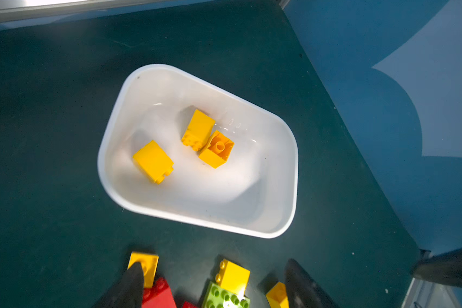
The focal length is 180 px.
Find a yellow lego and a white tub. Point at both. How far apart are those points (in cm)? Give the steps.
Yellow lego: at (151, 158), depth: about 21.5 cm
White tub: at (239, 197), depth: about 28.3 cm
Gap across the image: about 12.7 cm
Depth gap = 28.3 - 21.5 = 6.8 cm
Total distance = sqrt(gap across the image^2 + depth gap^2) = sqrt(12.7^2 + 6.8^2) = 14.4 cm
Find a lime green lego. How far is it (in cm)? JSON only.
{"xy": [220, 299], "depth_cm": 23.7}
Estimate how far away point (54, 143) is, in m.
0.211
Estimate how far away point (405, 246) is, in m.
0.436
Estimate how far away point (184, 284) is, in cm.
23.4
